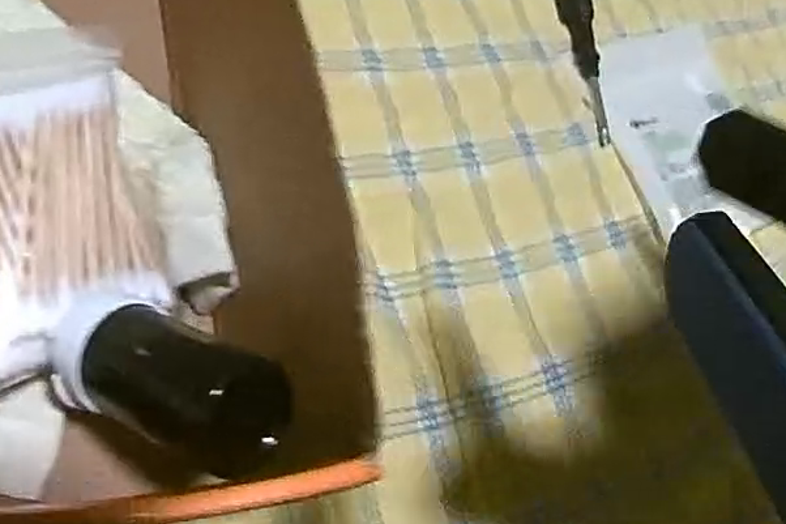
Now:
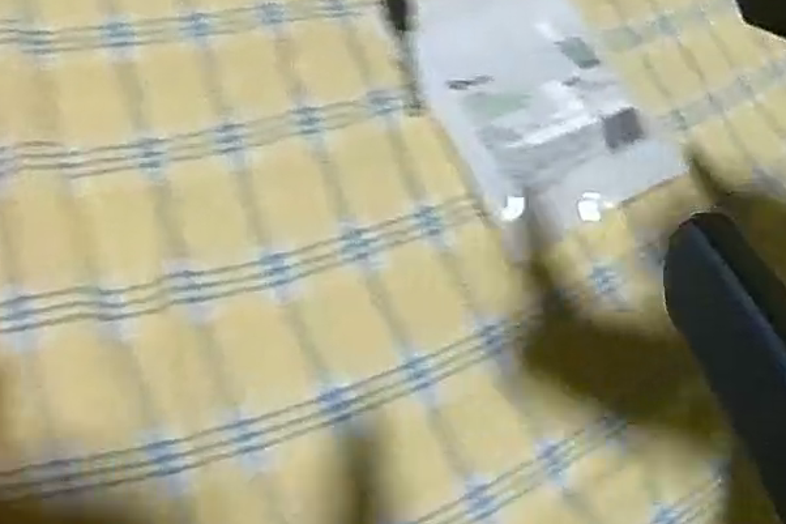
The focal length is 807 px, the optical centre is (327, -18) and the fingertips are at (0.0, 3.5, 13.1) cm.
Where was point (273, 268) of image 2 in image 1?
[505, 263]
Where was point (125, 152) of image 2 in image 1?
[387, 160]
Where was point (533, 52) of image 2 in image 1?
[688, 102]
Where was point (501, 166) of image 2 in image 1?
[671, 193]
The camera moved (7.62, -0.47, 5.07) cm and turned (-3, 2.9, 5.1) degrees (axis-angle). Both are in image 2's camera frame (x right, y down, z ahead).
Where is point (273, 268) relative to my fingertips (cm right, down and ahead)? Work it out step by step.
Same point in image 1: (505, 263)
Lens distortion: too large to triangulate
Estimated depth ≈ 23.7 cm
Right of the camera ≈ -1.6 cm
Down from the camera ≈ 8.8 cm
Offset = (right, down, depth) − fingertips = (-1.6, 8.8, 23.7) − (0.0, 3.5, 13.1) = (-1.6, 5.3, 10.6) cm
Would closing now pinch that exact spot? no
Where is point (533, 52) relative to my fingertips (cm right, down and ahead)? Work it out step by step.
Same point in image 1: (688, 102)
Lens distortion: too large to triangulate
Estimated depth ≈ 32.3 cm
Right of the camera ≈ 8.5 cm
Down from the camera ≈ 2.9 cm
Offset = (right, down, depth) − fingertips = (8.5, 2.9, 32.3) − (0.0, 3.5, 13.1) = (8.5, -0.6, 19.2) cm
Would closing now pinch that exact spot? no
